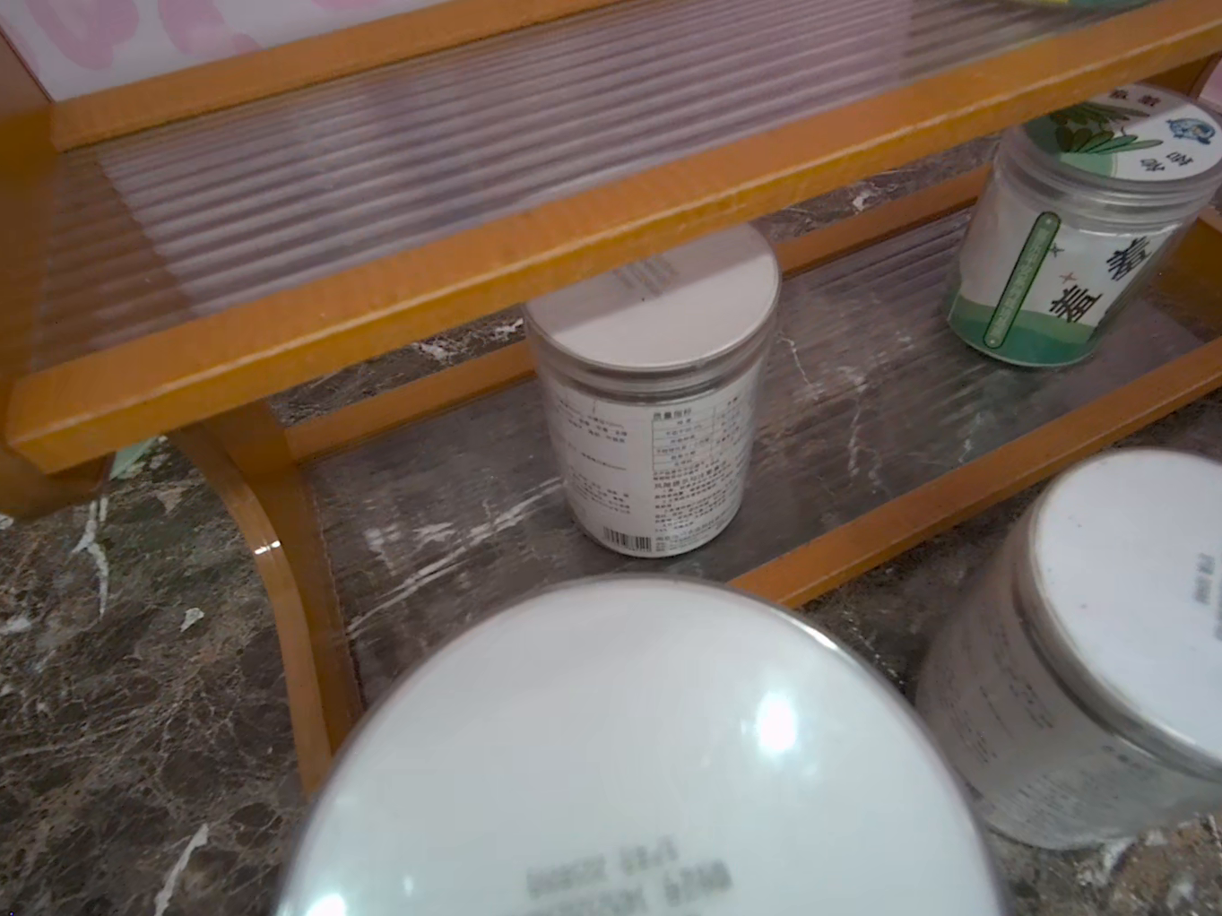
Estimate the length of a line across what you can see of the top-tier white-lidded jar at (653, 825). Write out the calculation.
Real size: about 8.0 cm
Edge pixels: (306, 825), (975, 825)
Size in pixels = 975 - 306 = 669 px
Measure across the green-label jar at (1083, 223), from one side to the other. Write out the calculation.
Real size: about 8.3 cm
Edge pixels: (996, 154), (1149, 275)
Size in pixels = sqrt((1149 - 996)^2 + (275 - 154)^2) = 195 px
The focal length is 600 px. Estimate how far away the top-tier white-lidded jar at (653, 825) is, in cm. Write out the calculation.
Depth = focal length * real size / size in pixels = 600 * 8.0 / 669 = 7.2 cm
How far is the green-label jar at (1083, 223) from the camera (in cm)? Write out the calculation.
Depth = focal length * real size / size in pixels = 600 * 8.3 / 195 = 25.5 cm
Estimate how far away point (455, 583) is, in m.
0.273
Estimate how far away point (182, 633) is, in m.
0.269
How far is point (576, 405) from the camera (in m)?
0.197
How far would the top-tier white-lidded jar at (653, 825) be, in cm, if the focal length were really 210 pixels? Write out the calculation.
Depth = focal length * real size / size in pixels = 210 * 8.0 / 669 = 2.5 cm
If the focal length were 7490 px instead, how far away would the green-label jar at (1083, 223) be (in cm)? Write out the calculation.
Depth = focal length * real size / size in pixels = 7490 * 8.3 / 195 = 318.8 cm
